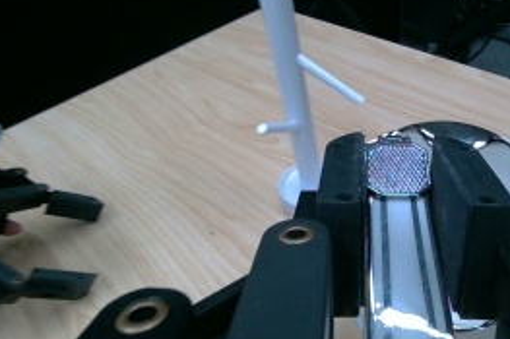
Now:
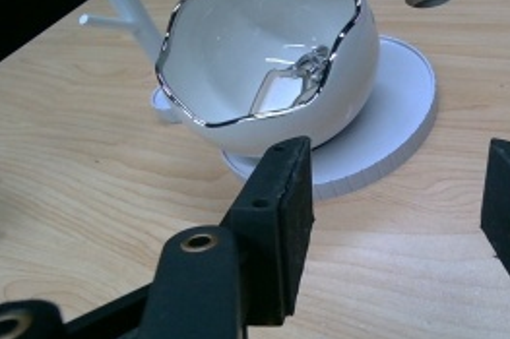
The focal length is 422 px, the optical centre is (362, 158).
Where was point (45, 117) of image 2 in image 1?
[169, 153]
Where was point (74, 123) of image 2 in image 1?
[196, 172]
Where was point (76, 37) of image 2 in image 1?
[210, 66]
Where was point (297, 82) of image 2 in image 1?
hidden
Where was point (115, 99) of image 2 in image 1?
[239, 160]
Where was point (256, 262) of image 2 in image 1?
on the gripper
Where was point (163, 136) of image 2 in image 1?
hidden
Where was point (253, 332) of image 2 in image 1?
out of view
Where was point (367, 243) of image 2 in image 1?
out of view
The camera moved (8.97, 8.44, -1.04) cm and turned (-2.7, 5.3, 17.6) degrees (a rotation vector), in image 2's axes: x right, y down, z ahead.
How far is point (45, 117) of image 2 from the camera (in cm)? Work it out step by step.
Same point in image 1: (169, 153)
Lens distortion: small
With the camera's turn undone = (169, 153) rotated by (2.7, -5.3, -17.6) degrees = (125, 200)
Parallax in y = 200 - 117 = 83 px
Pixels from centre = 200 - 158 = 42 px
Depth = (focal length * move down - pixels from centre * move ahead) / parallax = (422 * 8.44 - 42 * (-1.04)) / 83 = (3561.68 - (-43.68)) / 83 = 3605.36 / 83 = 43.4 cm
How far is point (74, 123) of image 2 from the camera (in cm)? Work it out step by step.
Same point in image 1: (196, 172)
Lens distortion: small
With the camera's turn undone = (196, 172) rotated by (2.7, -5.3, -17.6) degrees = (160, 210)
Parallax in y = 210 - 123 = 87 px
Pixels from centre = 210 - 158 = 52 px
Depth = (focal length * move down - pixels from centre * move ahead) / parallax = (422 * 8.44 - 52 * (-1.04)) / 87 = (3561.68 - (-54.08)) / 87 = 3615.76 / 87 = 41.6 cm
